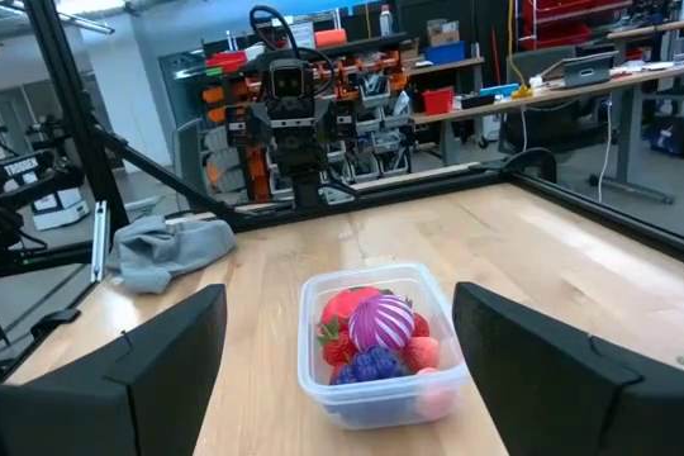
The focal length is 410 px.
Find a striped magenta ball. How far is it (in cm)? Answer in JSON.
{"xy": [380, 323], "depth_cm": 32.3}
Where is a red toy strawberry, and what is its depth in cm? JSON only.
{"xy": [336, 341], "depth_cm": 35.3}
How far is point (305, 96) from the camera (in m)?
0.587
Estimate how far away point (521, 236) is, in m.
0.529
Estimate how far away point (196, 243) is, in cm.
64.3
